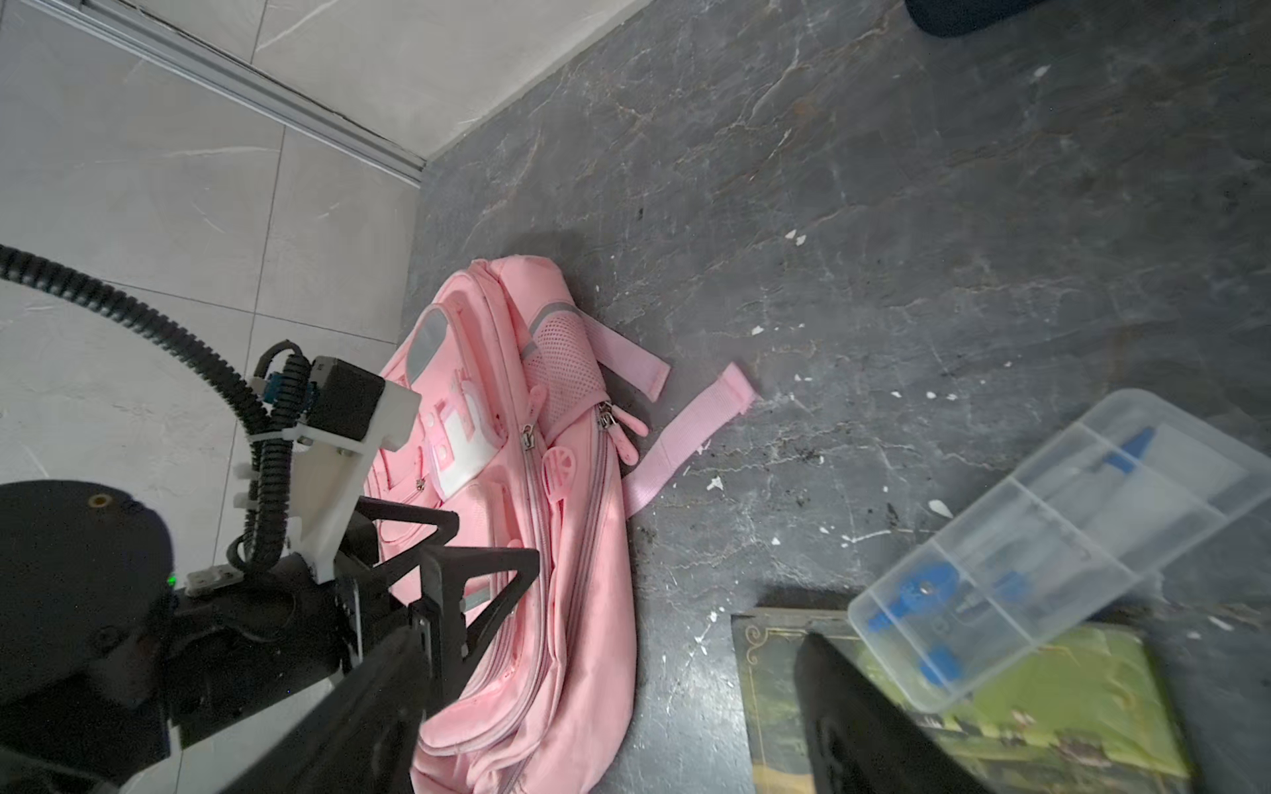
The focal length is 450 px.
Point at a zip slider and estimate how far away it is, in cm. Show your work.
Pixel: (629, 456)
Edge pixels: (599, 404), (632, 465)
Size in pixels = sqrt((632 - 599)**2 + (465 - 404)**2) = 69 px
Actual size ~ 4.7 cm
Depth = focal length * actual size / size in pixels = 450 * 4.7 / 69 = 30.7 cm
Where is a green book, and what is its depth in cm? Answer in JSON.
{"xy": [1070, 726], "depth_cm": 15.7}
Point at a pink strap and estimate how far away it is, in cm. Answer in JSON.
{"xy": [730, 395], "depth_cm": 27.3}
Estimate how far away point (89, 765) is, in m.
0.143
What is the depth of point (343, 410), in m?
0.201
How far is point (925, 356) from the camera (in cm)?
20.4
